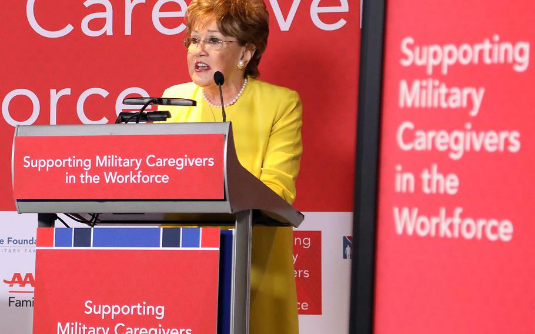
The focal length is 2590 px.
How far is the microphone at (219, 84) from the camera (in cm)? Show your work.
Edge pixels: (216, 71), (226, 120)
Actual size across the view ≈ 14.4 cm
Size in pixels = √((226 − 216)² + (120 − 71)²) = 50 px
Depth = focal length × actual size / size in pixels = 2590 × 14.4 / 50 = 745.9 cm
